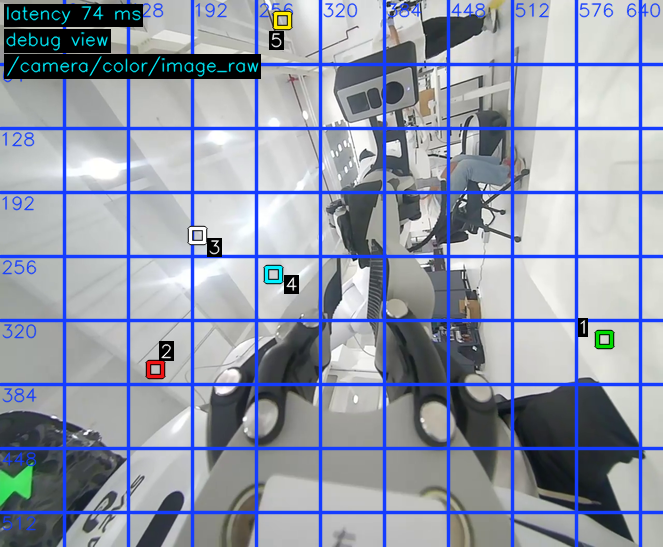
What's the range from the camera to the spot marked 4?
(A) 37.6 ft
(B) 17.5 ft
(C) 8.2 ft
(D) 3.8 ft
B
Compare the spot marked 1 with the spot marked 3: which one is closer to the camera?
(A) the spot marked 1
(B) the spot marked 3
A
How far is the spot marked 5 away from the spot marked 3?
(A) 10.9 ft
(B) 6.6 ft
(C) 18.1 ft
C
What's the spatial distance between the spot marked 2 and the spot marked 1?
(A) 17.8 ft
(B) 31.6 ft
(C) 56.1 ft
A
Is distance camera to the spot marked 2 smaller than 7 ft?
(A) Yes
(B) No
B
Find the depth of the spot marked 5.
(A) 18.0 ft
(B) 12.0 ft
A
